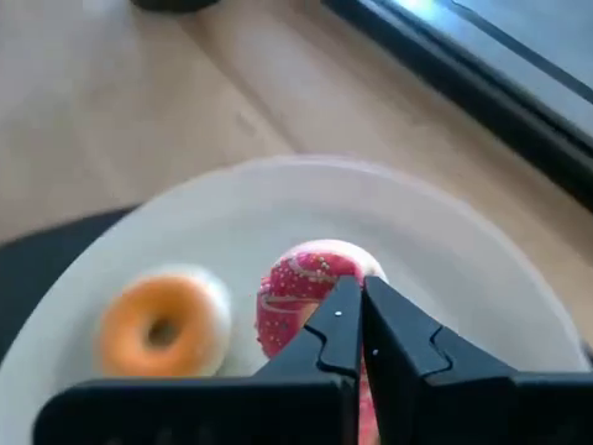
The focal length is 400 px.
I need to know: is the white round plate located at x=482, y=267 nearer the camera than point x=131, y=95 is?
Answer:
yes
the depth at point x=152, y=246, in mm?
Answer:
175
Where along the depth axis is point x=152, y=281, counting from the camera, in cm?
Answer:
15.6
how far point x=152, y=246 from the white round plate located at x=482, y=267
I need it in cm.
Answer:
13.7
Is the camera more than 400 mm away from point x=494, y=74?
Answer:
no
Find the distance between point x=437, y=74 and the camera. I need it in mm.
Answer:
237
